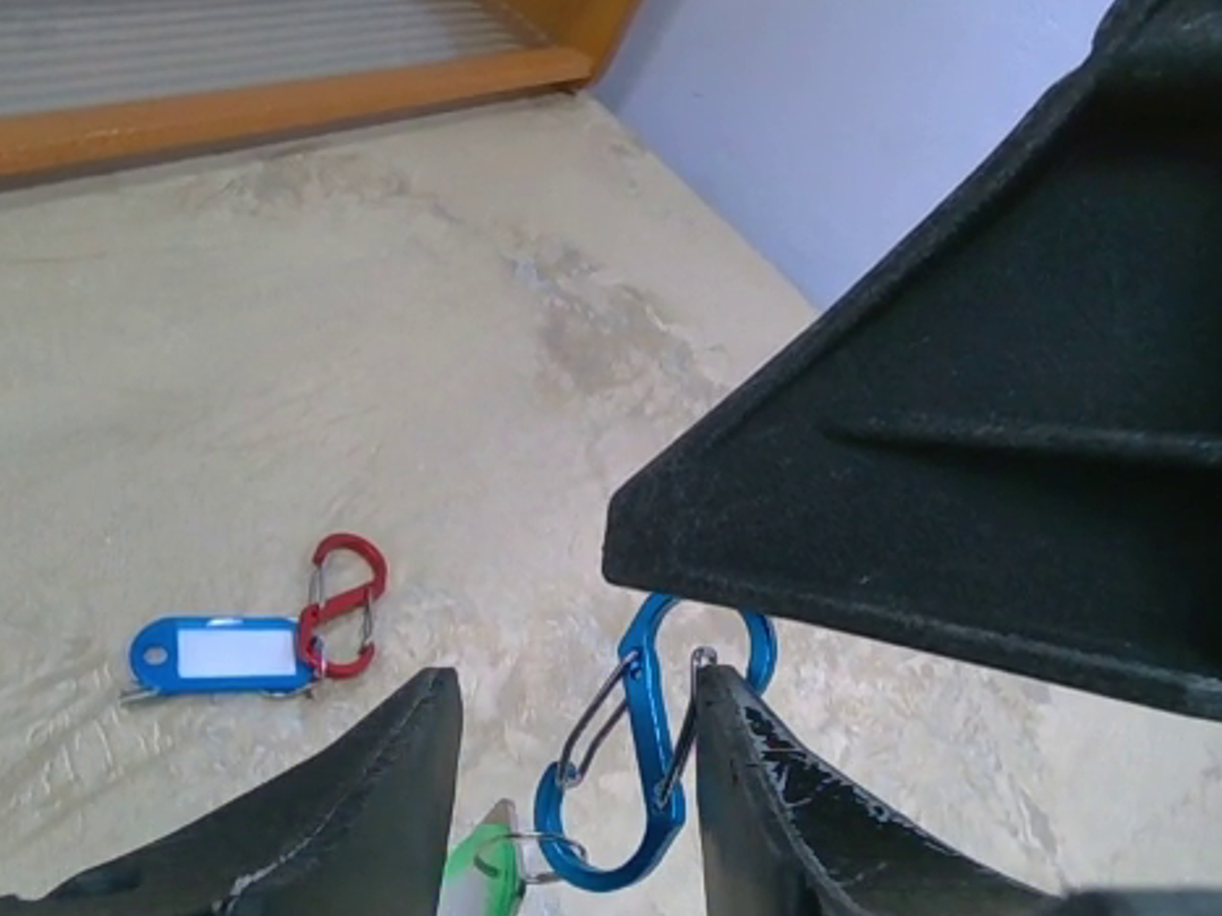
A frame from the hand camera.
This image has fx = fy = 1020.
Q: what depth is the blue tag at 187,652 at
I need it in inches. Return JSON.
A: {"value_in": 10.5}
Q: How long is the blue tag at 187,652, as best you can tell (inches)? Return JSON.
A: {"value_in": 1.6}
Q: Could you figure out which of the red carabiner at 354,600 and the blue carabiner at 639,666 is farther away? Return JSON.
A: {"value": "red carabiner"}
